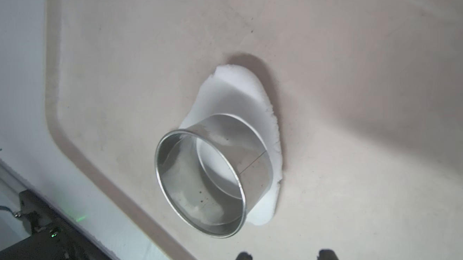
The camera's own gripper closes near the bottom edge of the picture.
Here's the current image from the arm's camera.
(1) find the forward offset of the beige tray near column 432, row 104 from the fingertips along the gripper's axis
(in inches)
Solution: Approximately 2.0 inches.
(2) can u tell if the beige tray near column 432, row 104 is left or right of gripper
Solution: That's right.
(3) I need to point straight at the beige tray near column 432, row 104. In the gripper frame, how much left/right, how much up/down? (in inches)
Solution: It's 3.2 inches to the right and 1.6 inches up.
